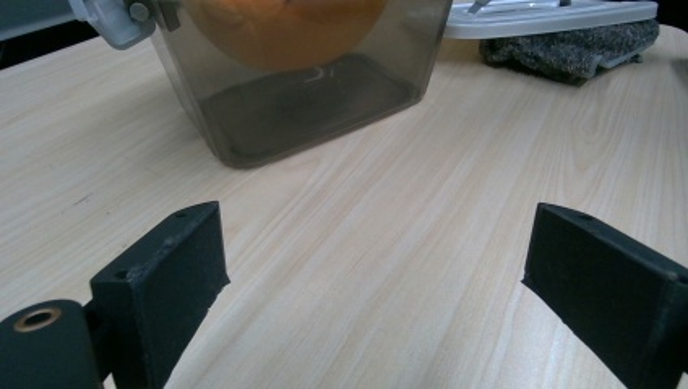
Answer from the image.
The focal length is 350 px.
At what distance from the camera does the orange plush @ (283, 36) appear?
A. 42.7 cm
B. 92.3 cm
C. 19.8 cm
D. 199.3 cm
C.
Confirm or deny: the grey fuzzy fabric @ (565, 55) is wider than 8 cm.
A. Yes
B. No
B.
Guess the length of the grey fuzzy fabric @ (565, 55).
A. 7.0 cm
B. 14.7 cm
B.
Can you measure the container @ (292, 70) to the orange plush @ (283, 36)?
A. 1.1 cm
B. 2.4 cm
B.
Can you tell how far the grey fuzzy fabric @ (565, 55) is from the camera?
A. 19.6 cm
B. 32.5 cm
B.
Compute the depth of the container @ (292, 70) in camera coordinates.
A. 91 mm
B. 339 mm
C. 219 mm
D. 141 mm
C.
